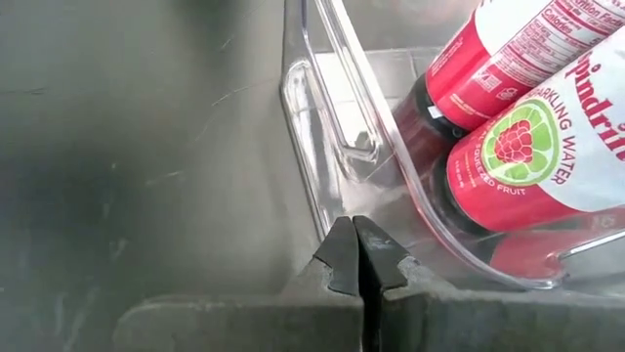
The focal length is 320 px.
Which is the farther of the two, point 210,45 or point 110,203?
point 210,45

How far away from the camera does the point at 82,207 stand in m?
0.156

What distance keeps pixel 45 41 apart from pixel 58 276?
0.438 ft

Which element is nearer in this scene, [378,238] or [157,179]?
[378,238]

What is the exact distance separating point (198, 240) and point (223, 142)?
5.8cm

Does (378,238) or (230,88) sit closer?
(378,238)

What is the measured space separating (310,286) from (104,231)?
140 millimetres

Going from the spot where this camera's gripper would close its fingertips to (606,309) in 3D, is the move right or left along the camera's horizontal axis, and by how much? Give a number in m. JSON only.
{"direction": "right", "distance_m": 0.021}

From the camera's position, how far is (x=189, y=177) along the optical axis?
0.574ft

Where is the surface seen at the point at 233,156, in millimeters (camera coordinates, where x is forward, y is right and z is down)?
(184, -47, -11)

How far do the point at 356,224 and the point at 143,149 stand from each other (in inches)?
5.33

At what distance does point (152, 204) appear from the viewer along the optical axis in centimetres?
16.5

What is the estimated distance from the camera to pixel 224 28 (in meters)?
0.214

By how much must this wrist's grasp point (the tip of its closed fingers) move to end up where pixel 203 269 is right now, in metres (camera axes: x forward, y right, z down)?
(0.051, -0.068, 0.029)

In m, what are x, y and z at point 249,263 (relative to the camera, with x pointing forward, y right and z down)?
(0.167, -0.035, 0.046)

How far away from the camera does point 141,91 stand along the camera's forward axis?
18.4cm

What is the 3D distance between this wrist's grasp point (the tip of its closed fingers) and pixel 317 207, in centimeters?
7.1

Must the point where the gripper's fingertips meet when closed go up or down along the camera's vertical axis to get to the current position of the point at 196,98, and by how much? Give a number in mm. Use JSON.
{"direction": "up", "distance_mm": 66}

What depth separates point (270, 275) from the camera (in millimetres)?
166

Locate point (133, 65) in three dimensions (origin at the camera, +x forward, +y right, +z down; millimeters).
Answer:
(188, -109, -67)

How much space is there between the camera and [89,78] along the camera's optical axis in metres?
0.179

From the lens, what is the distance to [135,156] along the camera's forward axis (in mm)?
171

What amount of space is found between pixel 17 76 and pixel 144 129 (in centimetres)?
7.0

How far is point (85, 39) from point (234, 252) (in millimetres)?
155

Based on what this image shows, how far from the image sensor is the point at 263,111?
19.7 centimetres

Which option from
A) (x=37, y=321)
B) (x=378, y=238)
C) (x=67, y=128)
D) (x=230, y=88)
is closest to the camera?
(x=378, y=238)

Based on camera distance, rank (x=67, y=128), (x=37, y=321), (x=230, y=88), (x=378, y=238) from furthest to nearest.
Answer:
(x=230, y=88), (x=67, y=128), (x=37, y=321), (x=378, y=238)
